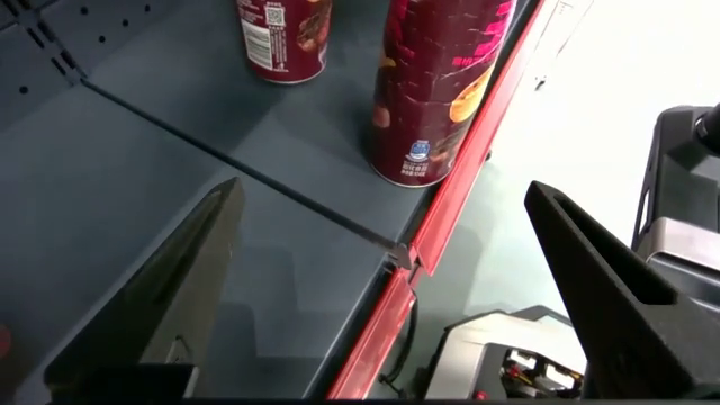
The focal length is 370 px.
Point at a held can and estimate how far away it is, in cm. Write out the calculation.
Pixel: (281, 41)
Edge pixels: (244, 42), (326, 42)
Apparent span = 326 - 244 = 82 px
Real span ≈ 5.9 cm
Depth = focal length · real span / apparent span = 370 · 5.9 / 82 = 26.6 cm
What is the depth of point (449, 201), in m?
0.28
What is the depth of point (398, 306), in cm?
24.6
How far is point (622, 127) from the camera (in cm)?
157.5
